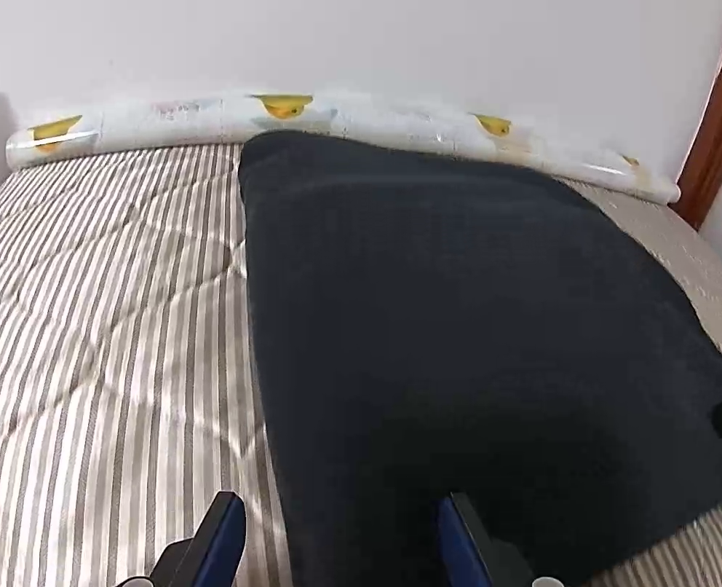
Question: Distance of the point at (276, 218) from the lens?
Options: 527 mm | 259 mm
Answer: 259 mm

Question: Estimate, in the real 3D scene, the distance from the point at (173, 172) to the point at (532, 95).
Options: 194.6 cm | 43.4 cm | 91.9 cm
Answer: 43.4 cm

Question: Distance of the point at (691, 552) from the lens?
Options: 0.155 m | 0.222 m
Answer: 0.155 m

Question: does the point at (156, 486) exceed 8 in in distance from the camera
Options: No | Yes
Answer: No

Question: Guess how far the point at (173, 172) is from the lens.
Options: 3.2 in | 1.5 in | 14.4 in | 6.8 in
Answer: 14.4 in

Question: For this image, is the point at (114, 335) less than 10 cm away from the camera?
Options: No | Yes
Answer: No

